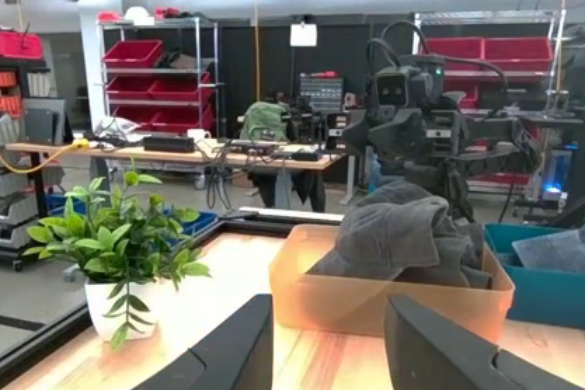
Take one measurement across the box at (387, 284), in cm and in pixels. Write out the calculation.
Actual size ≈ 24.5 cm
Edges: (269, 271), (510, 299)
Size in the image = √((510 - 269)² + (299 - 271)²) = 243 px
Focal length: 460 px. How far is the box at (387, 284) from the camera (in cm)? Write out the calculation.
Distance = focal length · actual size / size in the image = 460 · 24.5 / 243 = 46.4 cm
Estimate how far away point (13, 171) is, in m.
2.60
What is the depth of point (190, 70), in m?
4.63
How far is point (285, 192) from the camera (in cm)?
263.4
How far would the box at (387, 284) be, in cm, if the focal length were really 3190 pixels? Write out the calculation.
Distance = focal length · actual size / size in the image = 3190 · 24.5 / 243 = 321.6 cm
